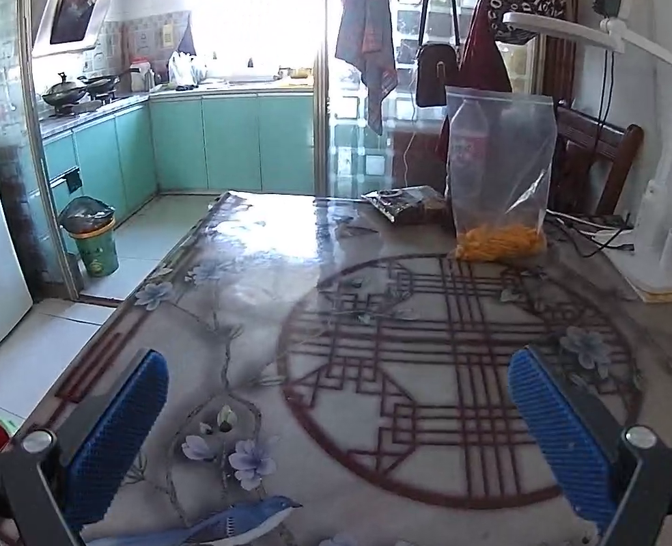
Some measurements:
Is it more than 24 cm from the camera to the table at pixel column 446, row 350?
yes

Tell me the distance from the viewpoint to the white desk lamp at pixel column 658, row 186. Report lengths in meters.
0.571

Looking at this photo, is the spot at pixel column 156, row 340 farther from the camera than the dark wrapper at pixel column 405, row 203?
no

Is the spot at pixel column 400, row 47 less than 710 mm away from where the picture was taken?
no

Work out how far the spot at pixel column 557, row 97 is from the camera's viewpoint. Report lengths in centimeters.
105.9

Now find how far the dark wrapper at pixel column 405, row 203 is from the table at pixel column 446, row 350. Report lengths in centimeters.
35.9

